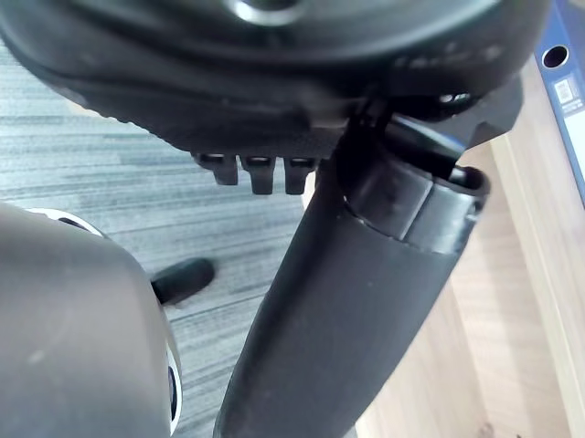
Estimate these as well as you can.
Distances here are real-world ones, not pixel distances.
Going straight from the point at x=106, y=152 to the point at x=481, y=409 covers 1074 millimetres.
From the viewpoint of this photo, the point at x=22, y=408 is 66 millimetres away.
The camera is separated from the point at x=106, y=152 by 533 millimetres.
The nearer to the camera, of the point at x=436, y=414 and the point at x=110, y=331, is the point at x=110, y=331.
